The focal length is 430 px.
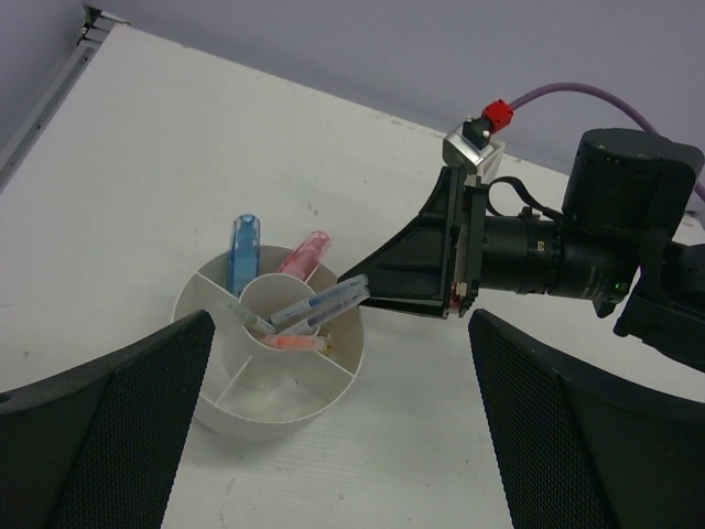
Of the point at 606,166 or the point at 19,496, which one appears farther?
the point at 606,166

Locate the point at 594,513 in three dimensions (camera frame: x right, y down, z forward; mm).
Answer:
(43, 45, 77)

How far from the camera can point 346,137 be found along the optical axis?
62.3 cm

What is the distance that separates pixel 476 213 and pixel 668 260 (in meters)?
0.132

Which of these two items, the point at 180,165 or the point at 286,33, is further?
the point at 286,33

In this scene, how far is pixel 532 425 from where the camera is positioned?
0.326 feet

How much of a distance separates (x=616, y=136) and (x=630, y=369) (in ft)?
1.394

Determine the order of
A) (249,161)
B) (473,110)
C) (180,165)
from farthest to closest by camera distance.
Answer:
(473,110), (249,161), (180,165)

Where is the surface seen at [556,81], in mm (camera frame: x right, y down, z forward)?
(312, -295, 672)

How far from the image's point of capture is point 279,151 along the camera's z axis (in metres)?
0.561

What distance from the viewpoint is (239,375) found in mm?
349

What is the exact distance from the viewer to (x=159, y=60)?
1.882 feet

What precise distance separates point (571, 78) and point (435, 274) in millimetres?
547

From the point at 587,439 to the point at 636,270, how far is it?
263mm

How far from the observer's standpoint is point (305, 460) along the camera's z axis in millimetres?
375

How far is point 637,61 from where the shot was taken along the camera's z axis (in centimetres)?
64.1

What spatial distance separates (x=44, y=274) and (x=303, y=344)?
25.6cm

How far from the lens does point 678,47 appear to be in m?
0.624

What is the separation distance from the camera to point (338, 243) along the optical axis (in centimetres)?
51.6

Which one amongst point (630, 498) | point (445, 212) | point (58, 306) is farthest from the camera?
point (58, 306)

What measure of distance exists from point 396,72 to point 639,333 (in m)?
0.538

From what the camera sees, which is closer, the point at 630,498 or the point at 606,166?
the point at 630,498

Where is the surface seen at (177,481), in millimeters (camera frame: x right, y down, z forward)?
(-143, 167, 334)
